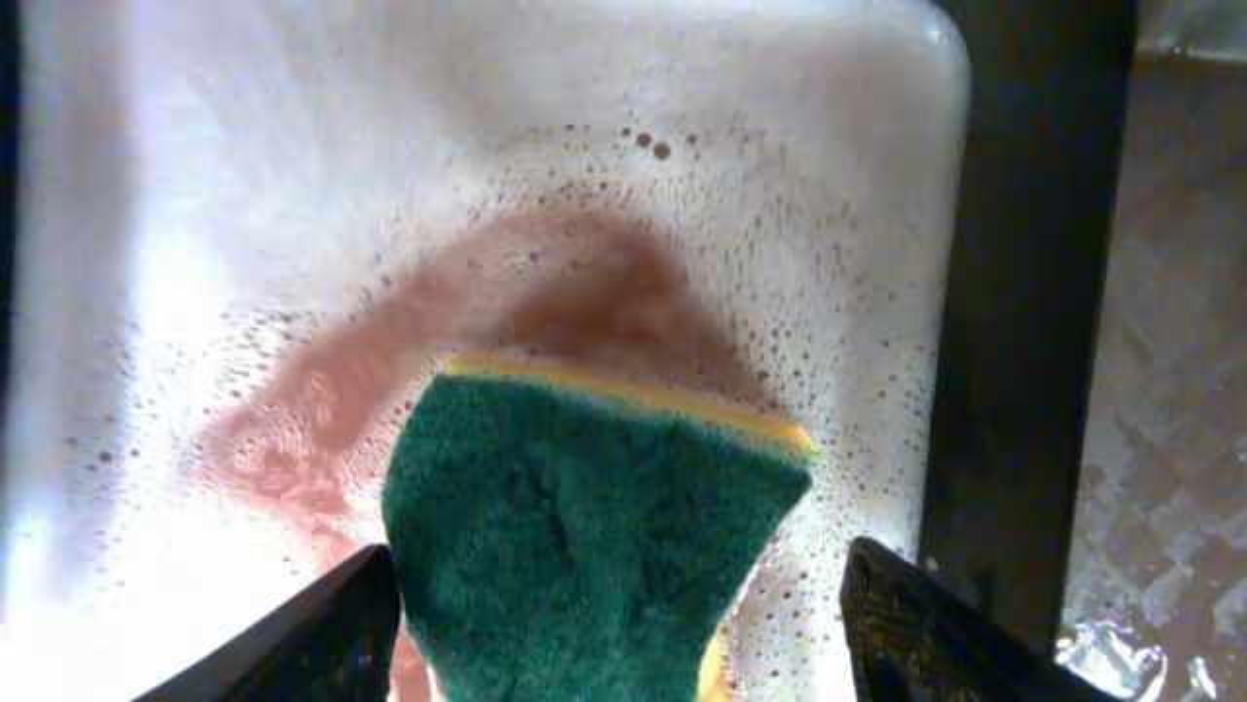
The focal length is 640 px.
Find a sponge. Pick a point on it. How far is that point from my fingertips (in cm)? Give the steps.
Where the fingertips would meet: pixel (618, 575), depth ≈ 9.5 cm
Sponge: pixel (591, 494), depth ≈ 10.0 cm
Forward = object depth - fingertip depth = 10.0 - 9.5 = 0.5 cm
Right of the fingertips ≈ -0.4 cm
Down from the fingertips ≈ -1.1 cm
Total distance = √(forward² + right² + down²) = √(0.5² + (-0.4)² + (-1.1)²) = 1.3 cm
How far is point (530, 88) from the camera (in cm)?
12.3
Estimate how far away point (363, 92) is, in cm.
12.2
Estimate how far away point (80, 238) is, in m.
0.120
